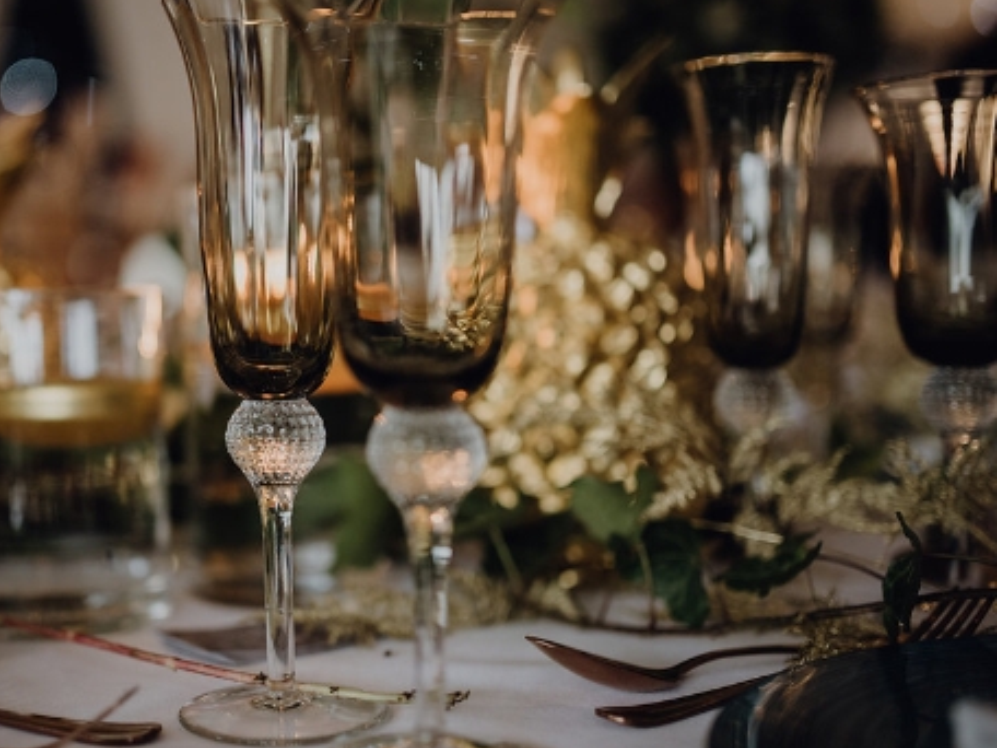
* **the glass stem at (427, 508) size along longest axis:** 9 centimeters.
* **farther item, the crystal glassware at (438, 309) vs the glass rim at (60, 291):** The glass rim.
* **the metal utensil handle at (27, 720) camera range:** 47 centimeters.
